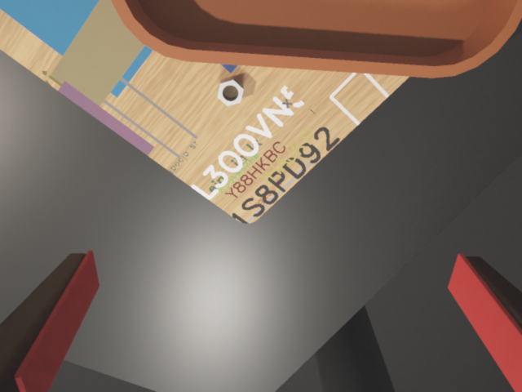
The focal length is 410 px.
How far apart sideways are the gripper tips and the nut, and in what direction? left 24 millimeters
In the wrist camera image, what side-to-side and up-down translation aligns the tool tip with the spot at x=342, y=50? right 53 millimeters / up 37 millimeters
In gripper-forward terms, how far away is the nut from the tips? about 180 millimeters
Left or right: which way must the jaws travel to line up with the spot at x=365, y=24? right
